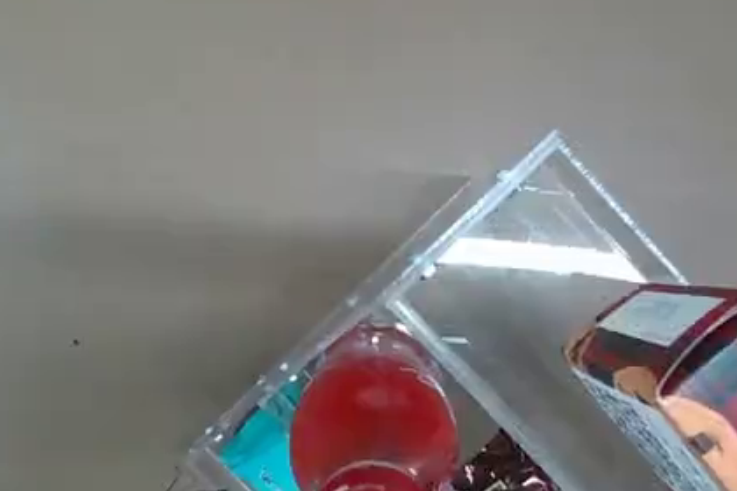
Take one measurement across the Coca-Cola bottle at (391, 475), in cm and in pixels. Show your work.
Physical size ≈ 4.4 cm
Edge pixels: (295, 475), (450, 475)
Size in pixels = 450 − 295 = 155 px
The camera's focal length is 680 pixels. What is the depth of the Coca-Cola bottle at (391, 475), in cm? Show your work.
Distance from the camera = focal length × physical size / size in pixels = 680 × 4.4 / 155 = 19.3 cm
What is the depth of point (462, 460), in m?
0.313
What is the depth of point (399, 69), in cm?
38.8
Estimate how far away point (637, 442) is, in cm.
22.4
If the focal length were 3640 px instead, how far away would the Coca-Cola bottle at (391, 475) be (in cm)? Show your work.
Distance from the camera = focal length × physical size / size in pixels = 3640 × 4.4 / 155 = 103.3 cm
